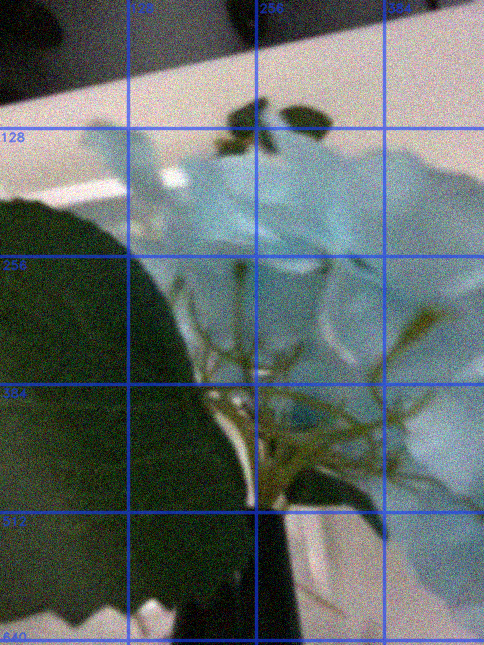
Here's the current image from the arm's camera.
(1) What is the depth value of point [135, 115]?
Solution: ~39.8 centimeters
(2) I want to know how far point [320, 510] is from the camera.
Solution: ~35.7 centimeters
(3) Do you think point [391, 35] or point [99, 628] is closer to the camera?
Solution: point [99, 628]
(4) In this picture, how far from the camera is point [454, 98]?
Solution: ~38.6 centimeters
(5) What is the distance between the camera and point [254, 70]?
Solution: ~39.7 centimeters
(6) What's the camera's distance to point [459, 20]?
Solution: ~39.3 centimeters
